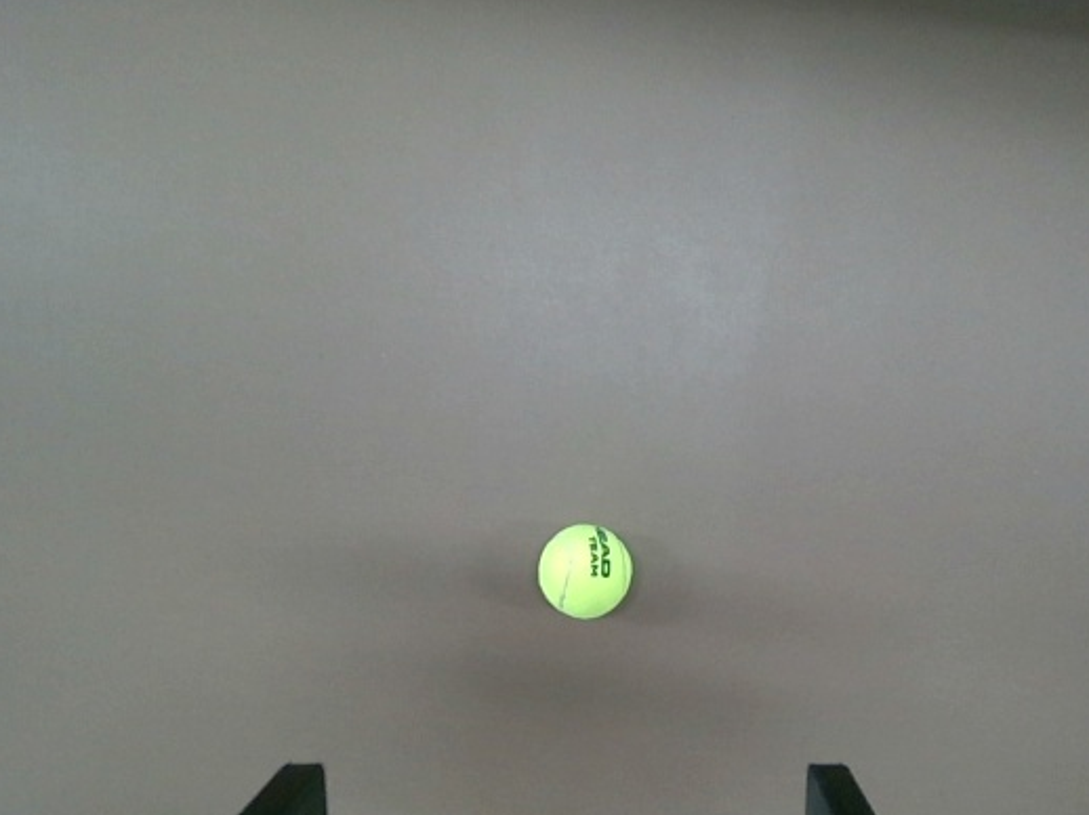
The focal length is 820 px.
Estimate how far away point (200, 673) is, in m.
0.622
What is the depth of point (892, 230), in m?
0.587
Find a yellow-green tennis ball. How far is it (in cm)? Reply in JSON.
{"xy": [583, 563], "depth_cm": 55.4}
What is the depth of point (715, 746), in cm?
62.2
